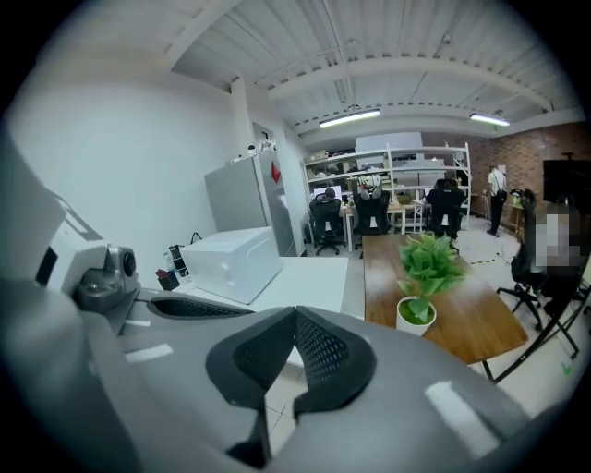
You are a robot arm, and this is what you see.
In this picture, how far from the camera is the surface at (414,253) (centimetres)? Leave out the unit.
26.9

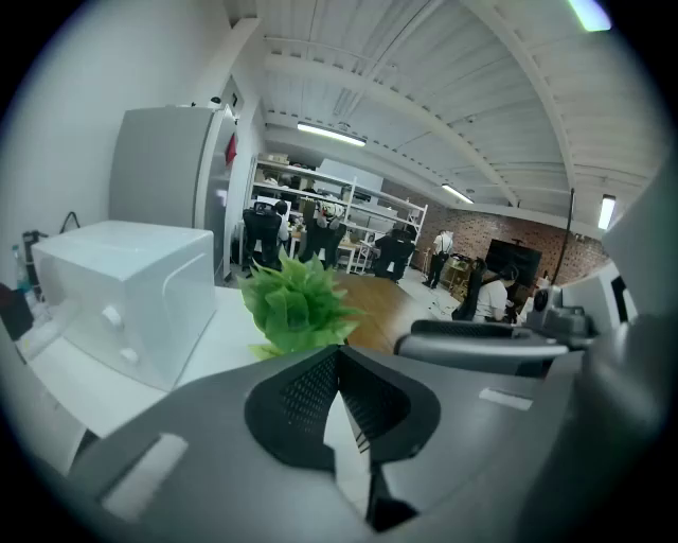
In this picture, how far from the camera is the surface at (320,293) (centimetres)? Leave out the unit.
19.3

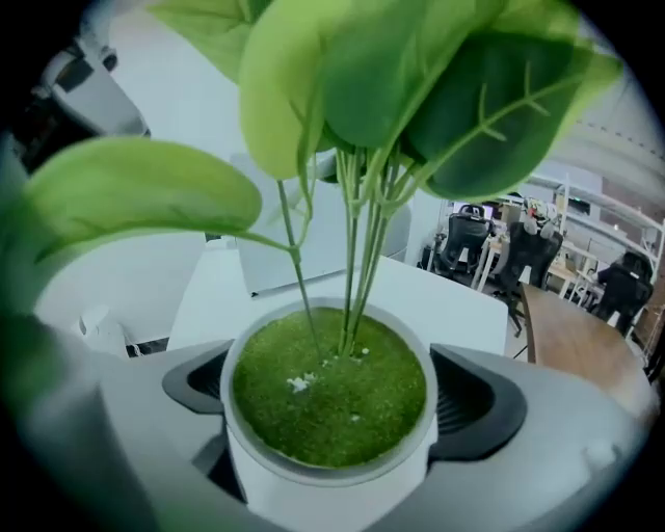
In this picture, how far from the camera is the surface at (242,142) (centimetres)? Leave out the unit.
69.7

